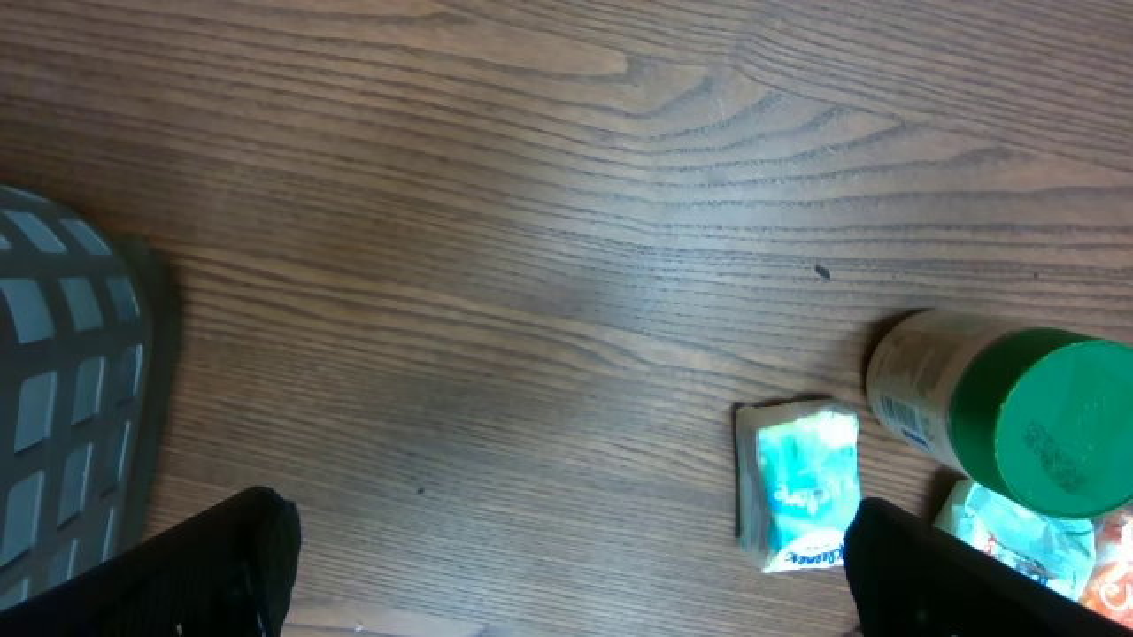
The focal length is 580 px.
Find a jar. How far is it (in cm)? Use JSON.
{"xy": [1001, 391], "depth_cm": 19.9}
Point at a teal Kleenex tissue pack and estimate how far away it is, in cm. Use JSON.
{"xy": [797, 439], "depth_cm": 25.2}
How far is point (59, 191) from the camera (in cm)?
25.3
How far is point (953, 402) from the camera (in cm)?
21.4
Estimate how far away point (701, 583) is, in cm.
29.2
